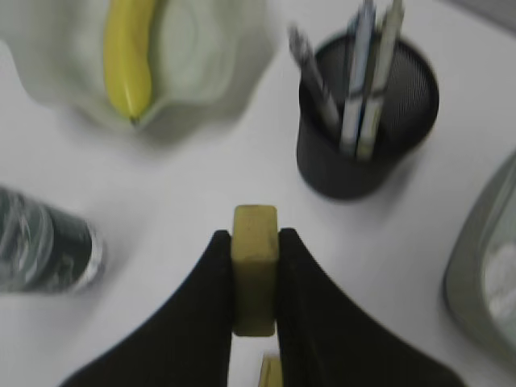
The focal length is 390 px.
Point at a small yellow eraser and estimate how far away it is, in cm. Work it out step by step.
Pixel: (255, 278)
Opposite edges: (254, 205), (254, 336)
Size in pixels = 336 − 205 = 131 px
Real size ≈ 3.8 cm
Depth = focal length × real size ÷ size in pixels = 390 × 3.8 ÷ 131 = 11.3 cm
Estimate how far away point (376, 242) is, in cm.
31.2
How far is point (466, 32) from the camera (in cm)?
35.3
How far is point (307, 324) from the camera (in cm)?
7.2
